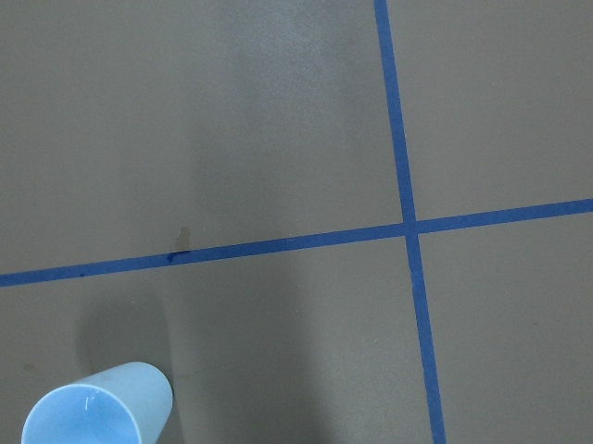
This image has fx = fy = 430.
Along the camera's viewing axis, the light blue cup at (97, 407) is 32.4 cm out.
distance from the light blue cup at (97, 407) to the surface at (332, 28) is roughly 34.5 cm
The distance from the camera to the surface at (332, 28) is 33.7 cm.
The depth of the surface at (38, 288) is 34.7 cm.
